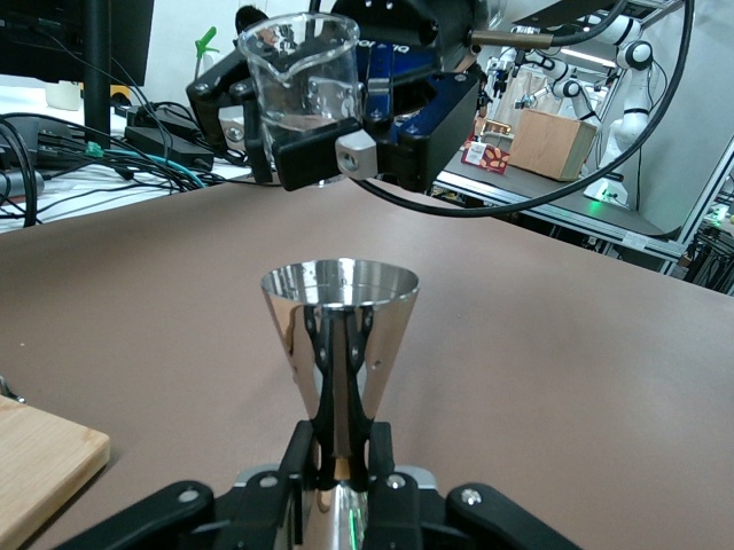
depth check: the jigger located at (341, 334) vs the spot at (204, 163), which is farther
spot at (204, 163)
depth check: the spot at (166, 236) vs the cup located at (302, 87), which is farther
spot at (166, 236)
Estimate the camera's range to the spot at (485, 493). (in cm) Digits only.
10.9
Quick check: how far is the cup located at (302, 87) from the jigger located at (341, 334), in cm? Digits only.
13.2
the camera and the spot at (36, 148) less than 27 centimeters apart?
Nope.
